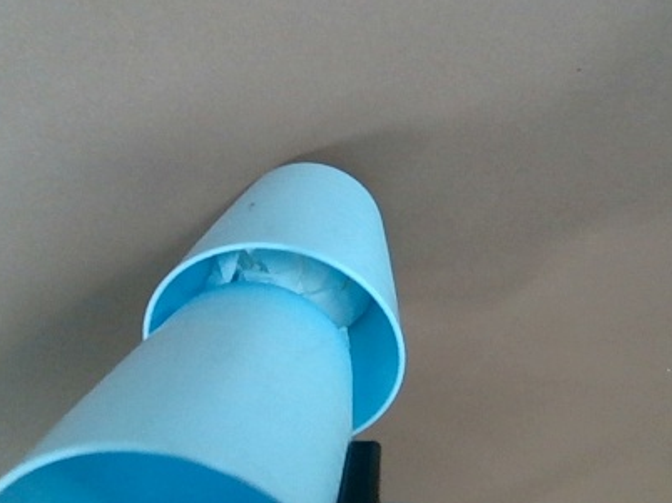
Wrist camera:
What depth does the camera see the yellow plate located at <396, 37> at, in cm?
There isn't a yellow plate in this view.
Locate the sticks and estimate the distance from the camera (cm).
I can't find the sticks in this picture.
